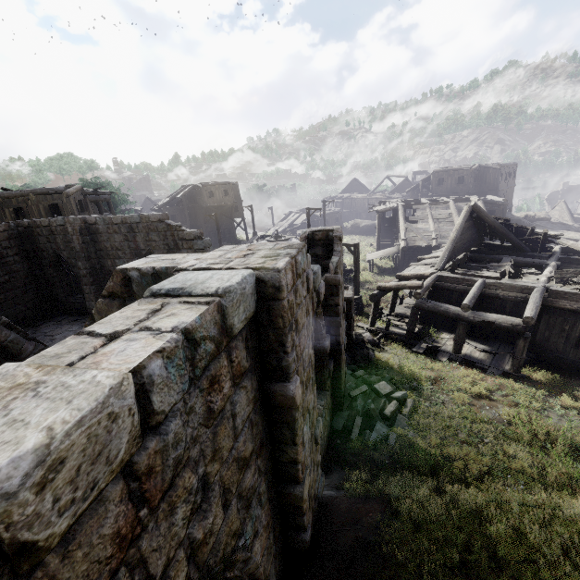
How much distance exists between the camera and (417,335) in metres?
16.2

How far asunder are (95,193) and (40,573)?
3006 centimetres

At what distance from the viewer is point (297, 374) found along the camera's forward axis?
12.0 feet

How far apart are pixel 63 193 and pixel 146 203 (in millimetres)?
50907

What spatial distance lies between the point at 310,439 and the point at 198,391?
297 cm

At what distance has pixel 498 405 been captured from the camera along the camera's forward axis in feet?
34.5

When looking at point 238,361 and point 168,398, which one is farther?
point 238,361

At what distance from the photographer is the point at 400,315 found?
60.5 ft

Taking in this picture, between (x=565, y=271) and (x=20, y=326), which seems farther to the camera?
(x=20, y=326)

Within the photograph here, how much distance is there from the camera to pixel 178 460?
1964mm

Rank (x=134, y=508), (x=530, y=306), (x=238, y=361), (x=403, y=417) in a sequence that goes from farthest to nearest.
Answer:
1. (x=530, y=306)
2. (x=403, y=417)
3. (x=238, y=361)
4. (x=134, y=508)

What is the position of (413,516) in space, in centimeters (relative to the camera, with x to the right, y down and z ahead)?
(184, 339, 442)

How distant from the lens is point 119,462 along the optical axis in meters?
1.42

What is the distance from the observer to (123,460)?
1.44 metres

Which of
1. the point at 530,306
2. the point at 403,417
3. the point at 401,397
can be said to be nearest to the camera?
the point at 403,417

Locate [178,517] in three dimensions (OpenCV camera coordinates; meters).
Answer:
(-0.74, 1.51, 1.96)

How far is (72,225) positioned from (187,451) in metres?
18.8

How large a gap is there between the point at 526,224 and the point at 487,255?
84.5 ft

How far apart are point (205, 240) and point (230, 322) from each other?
1338 cm

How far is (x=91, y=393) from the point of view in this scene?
4.29 ft

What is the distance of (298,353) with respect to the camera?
370cm

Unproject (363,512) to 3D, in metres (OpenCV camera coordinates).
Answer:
(1.23, 3.74, 4.99)

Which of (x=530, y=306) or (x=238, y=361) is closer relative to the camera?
(x=238, y=361)
